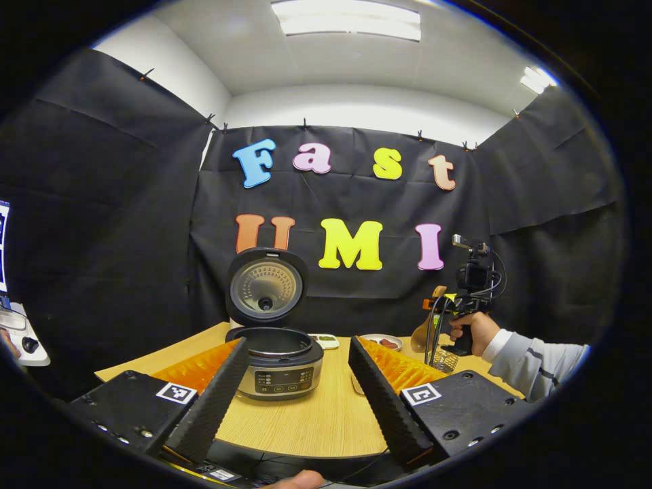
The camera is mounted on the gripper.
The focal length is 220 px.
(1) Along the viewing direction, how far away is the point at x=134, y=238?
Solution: approximately 26.3 in
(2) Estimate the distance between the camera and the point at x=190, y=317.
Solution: approximately 37.7 in
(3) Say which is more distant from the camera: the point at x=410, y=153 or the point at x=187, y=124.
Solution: the point at x=410, y=153
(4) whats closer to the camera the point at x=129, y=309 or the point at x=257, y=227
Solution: the point at x=129, y=309
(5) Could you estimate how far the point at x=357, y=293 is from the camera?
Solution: approximately 44.6 in
